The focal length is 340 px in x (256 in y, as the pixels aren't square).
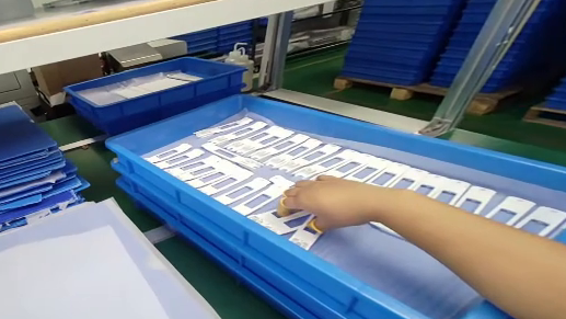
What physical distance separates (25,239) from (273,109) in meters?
0.601

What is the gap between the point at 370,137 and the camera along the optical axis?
0.737 metres

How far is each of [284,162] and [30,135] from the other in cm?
50.3

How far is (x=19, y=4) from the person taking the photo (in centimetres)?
41.0

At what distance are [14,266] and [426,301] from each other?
1.580ft

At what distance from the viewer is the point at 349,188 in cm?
47.8

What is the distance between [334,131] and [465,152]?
189 millimetres

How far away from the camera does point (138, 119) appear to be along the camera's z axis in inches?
40.04

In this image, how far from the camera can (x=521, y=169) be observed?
0.652 m

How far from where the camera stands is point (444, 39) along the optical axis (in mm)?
2944

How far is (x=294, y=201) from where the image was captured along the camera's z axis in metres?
0.502

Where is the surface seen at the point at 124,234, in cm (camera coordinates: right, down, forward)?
(-21.4, 14.8, 46.6)

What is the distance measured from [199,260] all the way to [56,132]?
117.4 cm

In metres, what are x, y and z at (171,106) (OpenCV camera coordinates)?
(-0.326, -0.228, 1.085)

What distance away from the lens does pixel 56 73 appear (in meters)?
1.134

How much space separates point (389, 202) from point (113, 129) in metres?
0.808

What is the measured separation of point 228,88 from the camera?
123.6 centimetres

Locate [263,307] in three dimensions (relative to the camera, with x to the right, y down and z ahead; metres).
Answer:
(-0.025, 0.289, 0.548)
